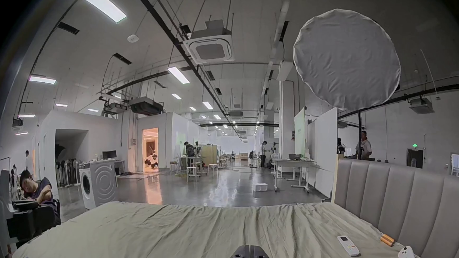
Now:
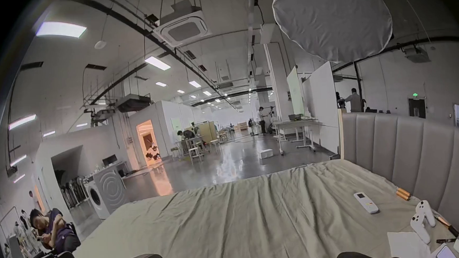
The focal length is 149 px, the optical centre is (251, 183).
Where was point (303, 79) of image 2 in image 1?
[309, 121]
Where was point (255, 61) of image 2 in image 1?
[268, 95]
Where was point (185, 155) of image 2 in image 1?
[182, 171]
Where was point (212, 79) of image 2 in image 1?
[224, 104]
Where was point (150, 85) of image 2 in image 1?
[166, 94]
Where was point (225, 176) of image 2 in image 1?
[216, 201]
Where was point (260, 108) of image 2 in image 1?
[264, 142]
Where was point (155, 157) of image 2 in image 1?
[152, 166]
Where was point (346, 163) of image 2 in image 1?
[335, 207]
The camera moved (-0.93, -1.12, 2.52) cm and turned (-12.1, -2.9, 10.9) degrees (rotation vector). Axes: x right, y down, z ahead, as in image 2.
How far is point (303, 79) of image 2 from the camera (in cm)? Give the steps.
Same point in image 1: (309, 121)
Lens distortion: too large to triangulate
Estimated depth ≈ 327.4 cm
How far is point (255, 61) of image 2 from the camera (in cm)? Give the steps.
Same point in image 1: (268, 95)
Lens distortion: too large to triangulate
Estimated depth ≈ 536.8 cm
